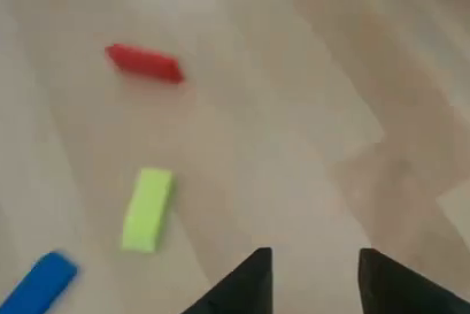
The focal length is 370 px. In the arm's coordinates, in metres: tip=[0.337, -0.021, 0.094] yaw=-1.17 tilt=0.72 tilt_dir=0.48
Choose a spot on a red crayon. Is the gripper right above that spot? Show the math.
Red crayon: pixel (144, 63)
Going straight down, the gripper lands at: (318, 300)
Gap right in the image ~ -0.112 m
Gap up in the image ~ 0.149 m
Image right, in the arm's axes = (cos(yaw), sin(yaw)) = (cos(-1.17), sin(-1.17)) = (0.390, -0.921)
Image up, in the arm's axes = (-sin(yaw), cos(yaw)) = (0.921, 0.390)
Move = gap right * image right + gap up * image up = -0.112 * (0.390, -0.921) + 0.149 * (0.921, 0.390) = (0.094, 0.161) m
Goal = tip + move = (0.337, -0.021) + (0.094, 0.161) = (0.431, 0.140) m
Distance to move = sqrt(0.094**2 + 0.161**2) = 0.186 m
Lined up (within 0.02 m)? 0.186 >= 0.02, so no
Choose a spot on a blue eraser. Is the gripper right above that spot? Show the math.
Blue eraser: pixel (32, 295)
Going straight down, the gripper lands at: (318, 300)
Gap right in the image ~ -0.160 m
Gap up in the image ~ 0.002 m
Image right, in the arm's axes = (cos(yaw), sin(yaw)) = (cos(-1.17), sin(-1.17)) = (0.390, -0.921)
Image up, in the arm's axes = (-sin(yaw), cos(yaw)) = (0.921, 0.390)
Move = gap right * image right + gap up * image up = -0.160 * (0.390, -0.921) + 0.002 * (0.921, 0.390) = (-0.061, 0.148) m
Goal = tip + move = (0.337, -0.021) + (-0.061, 0.148) = (0.276, 0.127) m
Distance to move = sqrt((-0.061)**2 + 0.148**2) = 0.160 m
Lined up (within 0.02 m)? 0.160 >= 0.02, so no
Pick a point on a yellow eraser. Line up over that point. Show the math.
Yellow eraser: pixel (147, 208)
Going straight down, the gripper lands at: (318, 300)
Gap right in the image ~ -0.100 m
Gap up in the image ~ 0.052 m
Image right, in the arm's axes = (cos(yaw), sin(yaw)) = (cos(-1.17), sin(-1.17)) = (0.390, -0.921)
Image up, in the arm's axes = (-sin(yaw), cos(yaw)) = (0.921, 0.390)
Move = gap right * image right + gap up * image up = -0.100 * (0.390, -0.921) + 0.052 * (0.921, 0.390) = (0.009, 0.112) m
Goal = tip + move = (0.337, -0.021) + (0.009, 0.112) = (0.346, 0.091) m
Distance to move = sqrt(0.009**2 + 0.112**2) = 0.112 m
Lined up to begin with (within 0.02 m)? 0.112 >= 0.02, so no
